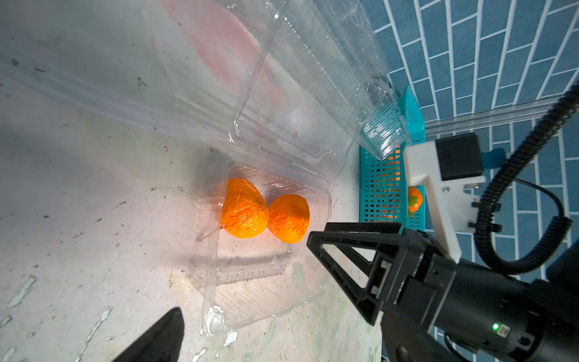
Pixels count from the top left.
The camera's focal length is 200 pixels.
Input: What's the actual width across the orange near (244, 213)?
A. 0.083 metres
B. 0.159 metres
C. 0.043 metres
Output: C
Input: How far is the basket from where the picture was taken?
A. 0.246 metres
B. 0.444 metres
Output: B
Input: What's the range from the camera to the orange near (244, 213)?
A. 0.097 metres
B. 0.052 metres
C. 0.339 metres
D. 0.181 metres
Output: D
